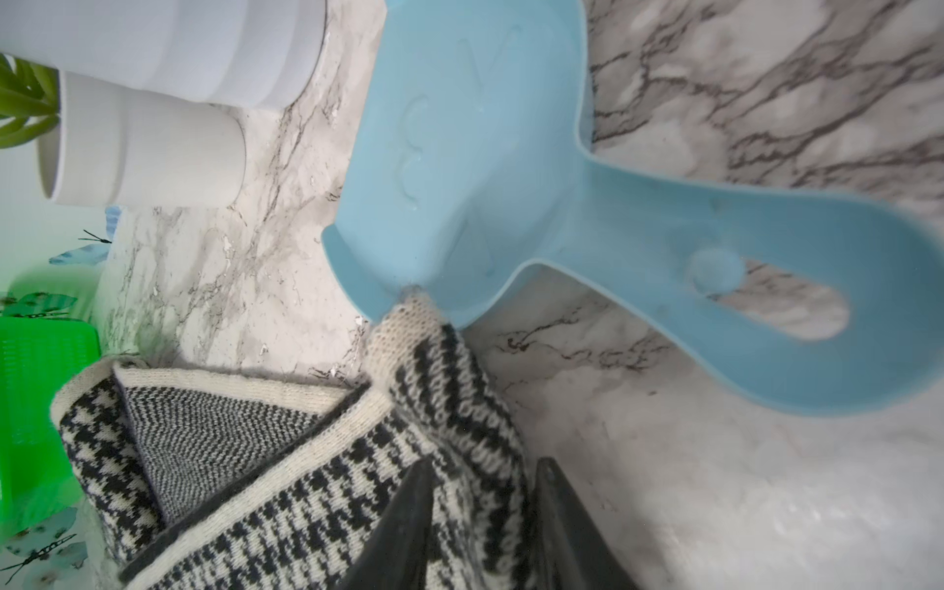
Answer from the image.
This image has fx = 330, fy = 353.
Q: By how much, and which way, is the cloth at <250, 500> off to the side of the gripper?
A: left: 5.6 inches
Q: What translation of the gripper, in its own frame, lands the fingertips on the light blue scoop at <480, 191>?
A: right: 0.0 inches / up: 2.4 inches / forward: 3.1 inches
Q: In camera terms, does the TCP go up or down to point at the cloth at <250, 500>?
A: down
